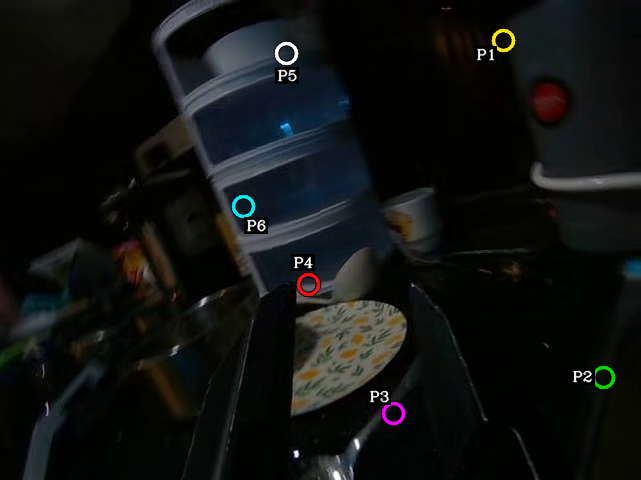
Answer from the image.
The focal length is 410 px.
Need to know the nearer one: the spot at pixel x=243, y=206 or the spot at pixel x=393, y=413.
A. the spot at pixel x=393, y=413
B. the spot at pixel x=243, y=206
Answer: A
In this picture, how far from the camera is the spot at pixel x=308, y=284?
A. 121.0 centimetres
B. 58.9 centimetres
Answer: B
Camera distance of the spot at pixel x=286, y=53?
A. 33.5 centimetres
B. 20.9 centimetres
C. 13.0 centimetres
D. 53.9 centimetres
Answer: D
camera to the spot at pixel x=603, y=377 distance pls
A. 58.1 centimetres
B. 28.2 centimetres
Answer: B
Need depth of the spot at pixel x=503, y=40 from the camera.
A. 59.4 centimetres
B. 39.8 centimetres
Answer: B
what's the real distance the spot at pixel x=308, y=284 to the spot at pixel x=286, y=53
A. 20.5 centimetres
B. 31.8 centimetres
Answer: B
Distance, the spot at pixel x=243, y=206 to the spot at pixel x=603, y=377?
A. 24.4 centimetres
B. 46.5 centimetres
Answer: B
